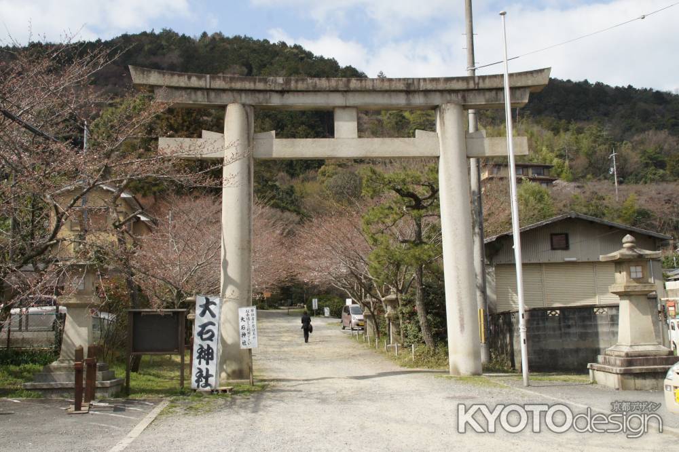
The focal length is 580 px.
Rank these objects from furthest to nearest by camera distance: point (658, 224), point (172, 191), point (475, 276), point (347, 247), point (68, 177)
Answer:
1. point (658, 224)
2. point (172, 191)
3. point (347, 247)
4. point (475, 276)
5. point (68, 177)

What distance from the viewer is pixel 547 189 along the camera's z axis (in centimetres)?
4709

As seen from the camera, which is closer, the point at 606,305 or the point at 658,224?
the point at 606,305

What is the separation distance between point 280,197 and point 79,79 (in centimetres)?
3272

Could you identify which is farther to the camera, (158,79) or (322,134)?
(322,134)

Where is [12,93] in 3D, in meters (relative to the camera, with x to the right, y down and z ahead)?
(-6.21, -2.51, 11.04)

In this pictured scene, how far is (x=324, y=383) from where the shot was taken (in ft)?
42.9

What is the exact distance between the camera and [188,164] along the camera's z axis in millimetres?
29953

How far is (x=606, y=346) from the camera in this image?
15.7m

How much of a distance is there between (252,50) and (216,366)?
66.0 metres

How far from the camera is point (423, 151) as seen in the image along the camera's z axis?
552 inches

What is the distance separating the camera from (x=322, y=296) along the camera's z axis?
169ft

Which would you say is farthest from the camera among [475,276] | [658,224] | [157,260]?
[658,224]

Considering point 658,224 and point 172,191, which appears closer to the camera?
point 172,191

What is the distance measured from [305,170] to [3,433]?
4979 cm

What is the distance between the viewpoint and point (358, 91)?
45.9 ft

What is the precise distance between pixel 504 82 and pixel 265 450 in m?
10.3

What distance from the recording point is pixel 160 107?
1294 cm

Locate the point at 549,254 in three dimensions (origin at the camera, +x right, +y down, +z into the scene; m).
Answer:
(7.10, 0.95, 19.66)

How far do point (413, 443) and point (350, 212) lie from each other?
20.7m

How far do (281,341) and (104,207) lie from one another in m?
17.6

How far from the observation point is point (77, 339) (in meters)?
10.8

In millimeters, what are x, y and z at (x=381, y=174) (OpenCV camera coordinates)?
(1172, -1435, 16062)
